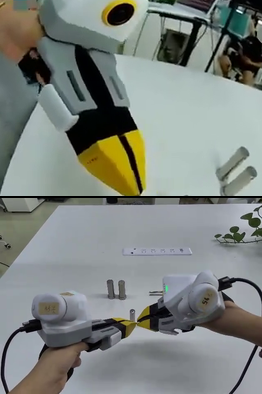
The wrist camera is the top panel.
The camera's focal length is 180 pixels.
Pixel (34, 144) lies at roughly 226 millimeters from the camera.
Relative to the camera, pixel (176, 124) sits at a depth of 322 millimeters.
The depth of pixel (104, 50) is 146 millimeters.
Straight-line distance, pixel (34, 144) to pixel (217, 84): 539 millimeters.
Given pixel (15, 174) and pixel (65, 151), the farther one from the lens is pixel (65, 151).
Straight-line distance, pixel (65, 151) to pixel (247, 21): 1886 millimeters.
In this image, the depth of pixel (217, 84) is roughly 534 millimeters.
